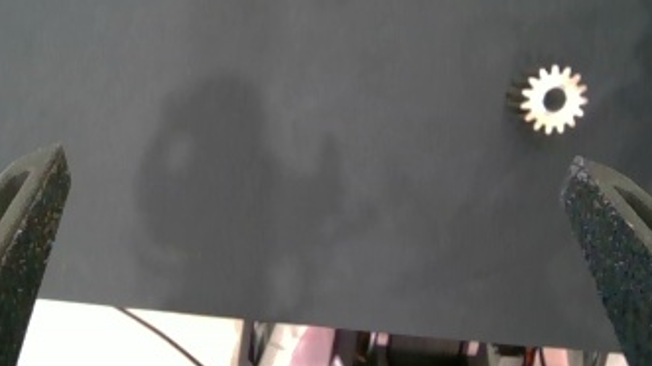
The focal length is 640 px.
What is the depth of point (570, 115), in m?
0.392
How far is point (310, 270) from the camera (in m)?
0.432
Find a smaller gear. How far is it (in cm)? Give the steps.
Pixel: (546, 97)
Edge pixels: (536, 75), (569, 128)
Span in pixels = √((569 - 536)² + (128 - 75)²) = 62 px
Real span ≈ 3.9 cm
Distance from the camera = focal length × real span / span in pixels = 640 × 3.9 / 62 = 40.3 cm
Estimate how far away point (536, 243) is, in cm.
43.4
